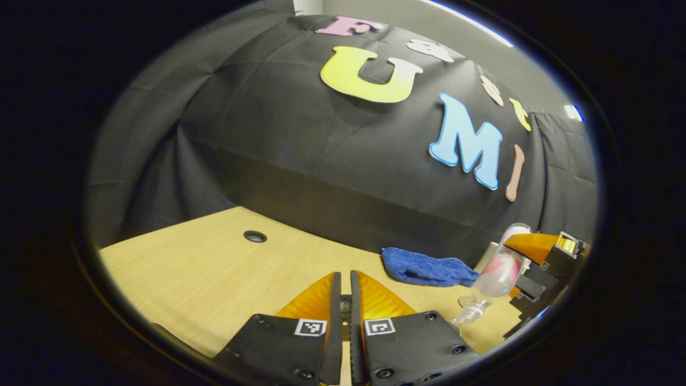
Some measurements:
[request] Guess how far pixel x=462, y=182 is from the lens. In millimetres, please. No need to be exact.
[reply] about 474 mm
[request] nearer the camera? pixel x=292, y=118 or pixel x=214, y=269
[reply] pixel x=214, y=269
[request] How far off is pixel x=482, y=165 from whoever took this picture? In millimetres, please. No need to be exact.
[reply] about 463 mm
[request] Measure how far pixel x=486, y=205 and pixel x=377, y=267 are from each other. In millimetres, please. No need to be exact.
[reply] about 491 mm
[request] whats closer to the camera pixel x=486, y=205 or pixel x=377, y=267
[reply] pixel x=377, y=267
